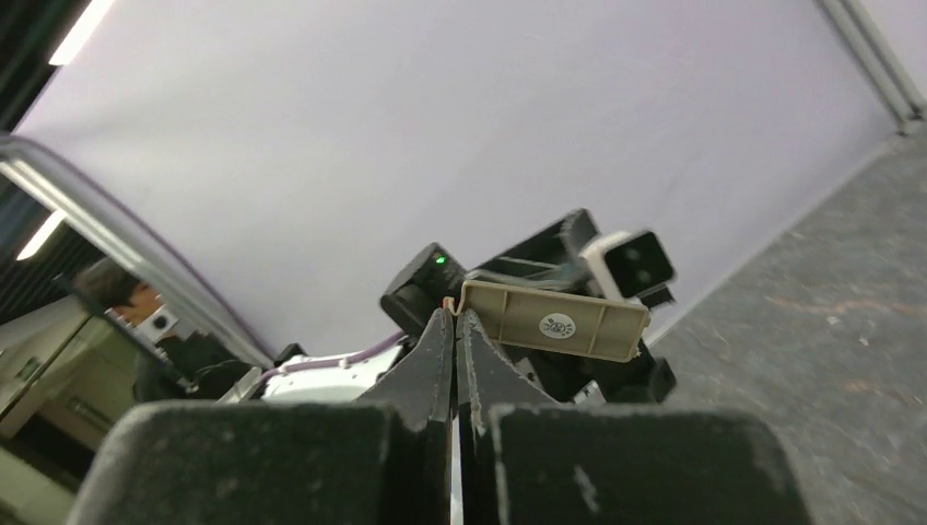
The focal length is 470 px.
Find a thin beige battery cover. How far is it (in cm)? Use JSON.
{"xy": [552, 321], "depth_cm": 14.0}
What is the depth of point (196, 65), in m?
0.694
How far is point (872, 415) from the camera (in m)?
0.432
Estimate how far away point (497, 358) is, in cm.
10.0
